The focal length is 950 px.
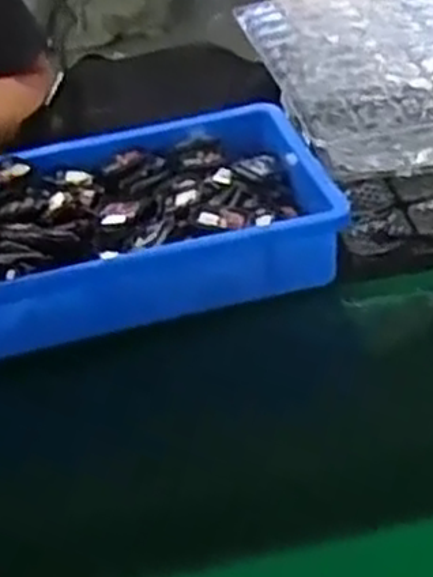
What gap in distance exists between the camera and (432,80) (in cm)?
76.3

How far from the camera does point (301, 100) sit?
0.77m

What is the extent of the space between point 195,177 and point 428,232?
0.20 metres

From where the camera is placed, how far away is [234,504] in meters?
1.21

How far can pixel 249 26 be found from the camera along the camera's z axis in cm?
89.3

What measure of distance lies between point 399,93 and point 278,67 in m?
0.12

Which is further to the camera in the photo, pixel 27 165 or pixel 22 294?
pixel 27 165

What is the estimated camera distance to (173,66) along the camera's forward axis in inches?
35.19

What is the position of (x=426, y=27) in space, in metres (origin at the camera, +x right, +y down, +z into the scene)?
(0.184, -0.225, 0.848)

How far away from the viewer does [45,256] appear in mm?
694

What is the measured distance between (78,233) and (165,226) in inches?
2.80

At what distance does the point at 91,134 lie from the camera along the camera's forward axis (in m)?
0.88

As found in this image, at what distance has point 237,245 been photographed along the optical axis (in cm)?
68.5

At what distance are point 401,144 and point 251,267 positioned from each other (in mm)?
182

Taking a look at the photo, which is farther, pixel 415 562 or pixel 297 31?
pixel 297 31

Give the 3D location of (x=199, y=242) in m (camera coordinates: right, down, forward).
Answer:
(-0.012, -0.031, 0.680)

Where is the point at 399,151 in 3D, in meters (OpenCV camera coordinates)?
(0.149, -0.110, 0.777)

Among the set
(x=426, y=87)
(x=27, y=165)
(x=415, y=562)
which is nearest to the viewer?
(x=415, y=562)

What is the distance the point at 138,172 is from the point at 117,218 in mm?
96

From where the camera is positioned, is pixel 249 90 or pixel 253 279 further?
pixel 249 90

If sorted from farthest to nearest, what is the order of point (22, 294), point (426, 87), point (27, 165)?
1. point (27, 165)
2. point (426, 87)
3. point (22, 294)

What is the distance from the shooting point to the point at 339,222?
689 mm

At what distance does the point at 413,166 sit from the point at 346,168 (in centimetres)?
5.4
